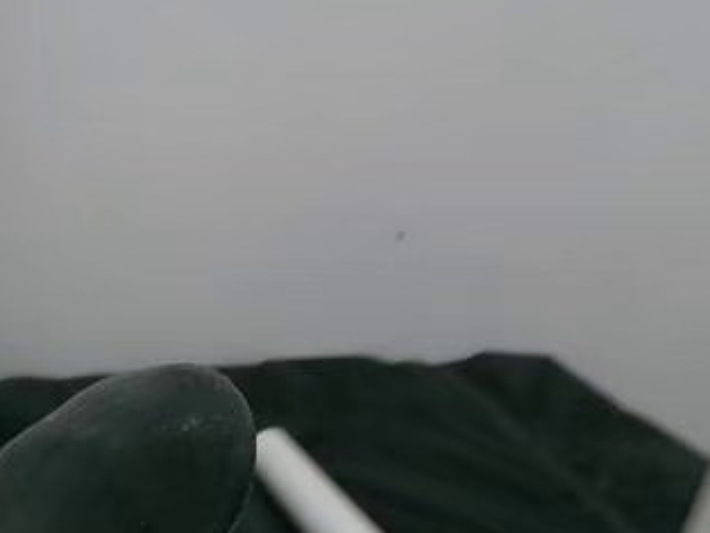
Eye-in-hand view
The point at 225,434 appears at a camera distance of 9.1 centimeters.
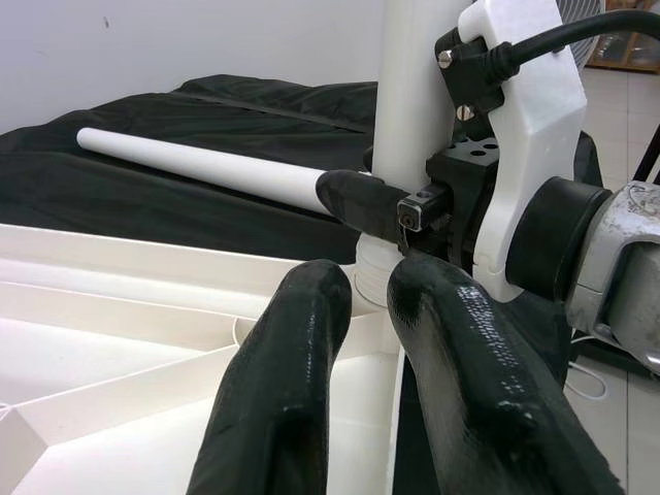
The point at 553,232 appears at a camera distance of 14.6 centimeters.
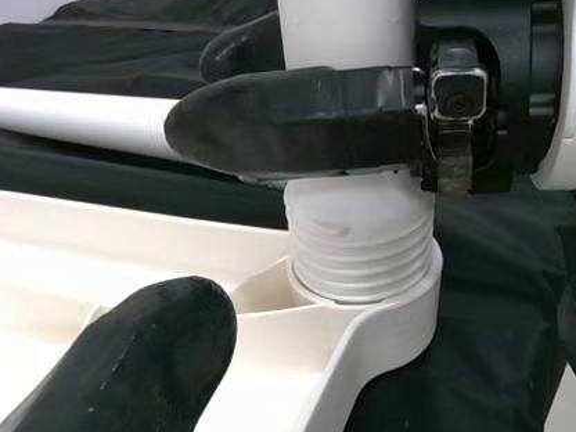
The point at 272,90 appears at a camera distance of 14.0 centimeters.
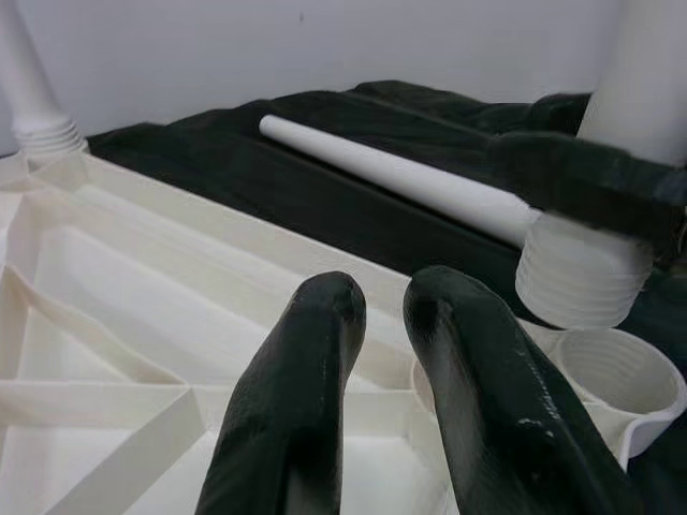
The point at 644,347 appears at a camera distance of 21.3 centimeters.
